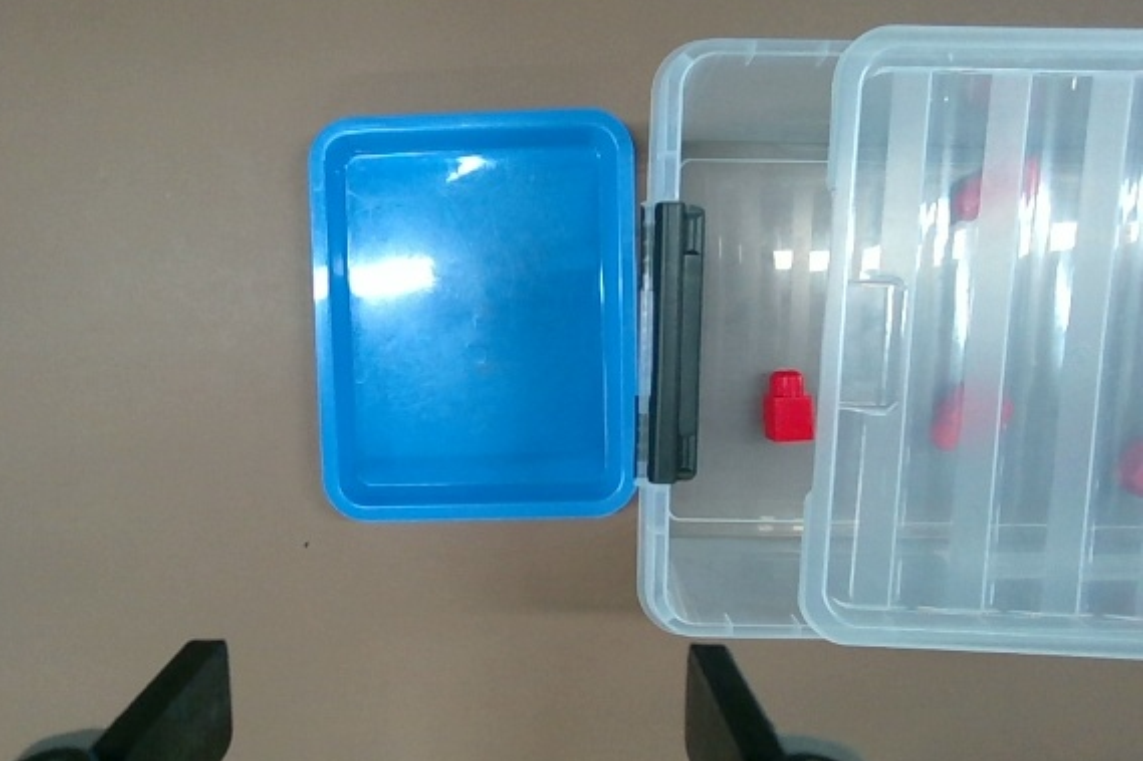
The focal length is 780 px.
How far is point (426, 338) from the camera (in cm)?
66.4
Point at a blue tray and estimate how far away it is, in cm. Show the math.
Position in the image: (475, 231)
Opposite edges: (471, 114), (478, 516)
Span in the image = sqrt((478 - 471)^2 + (516 - 114)^2) = 402 px
Actual span ≈ 32.7 cm
Distance = focal length * actual span / span in the image = 780 * 32.7 / 402 = 63.4 cm
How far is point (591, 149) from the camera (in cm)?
64.2
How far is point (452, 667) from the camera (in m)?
0.69
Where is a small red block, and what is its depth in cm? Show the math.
Position in the image: (788, 406)
Opposite edges: (789, 370), (789, 440)
Span in the image = 440 - 370 = 70 px
Actual span ≈ 5.8 cm
Distance = focal length * actual span / span in the image = 780 * 5.8 / 70 = 64.6 cm
